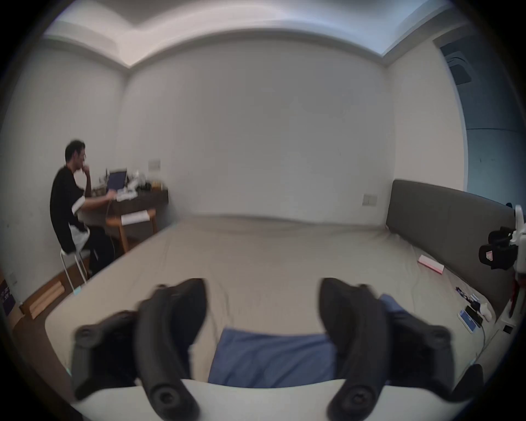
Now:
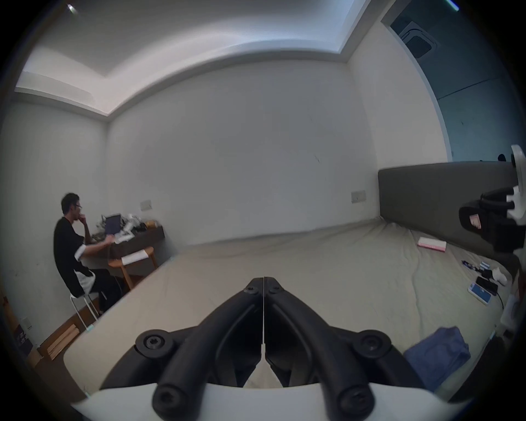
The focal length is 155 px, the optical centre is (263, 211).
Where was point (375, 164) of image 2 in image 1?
[392, 173]
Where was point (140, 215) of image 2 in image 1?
[147, 174]
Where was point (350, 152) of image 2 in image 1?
[371, 155]
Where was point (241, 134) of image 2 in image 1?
[268, 111]
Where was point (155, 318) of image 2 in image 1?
[150, 287]
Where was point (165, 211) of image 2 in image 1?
[173, 175]
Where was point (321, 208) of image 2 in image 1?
[332, 204]
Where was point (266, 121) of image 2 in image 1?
[296, 105]
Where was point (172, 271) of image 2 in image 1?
[173, 238]
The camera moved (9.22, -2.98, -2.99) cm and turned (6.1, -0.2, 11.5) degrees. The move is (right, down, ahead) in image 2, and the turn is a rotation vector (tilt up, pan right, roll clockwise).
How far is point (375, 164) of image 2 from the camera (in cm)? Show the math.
In image 1: (392, 173)
Lens distortion: too large to triangulate
Depth by eye ≈ 129.0 cm
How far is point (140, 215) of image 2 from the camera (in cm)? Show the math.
In image 1: (147, 174)
Lens distortion: too large to triangulate
Depth by eye ≈ 141.0 cm
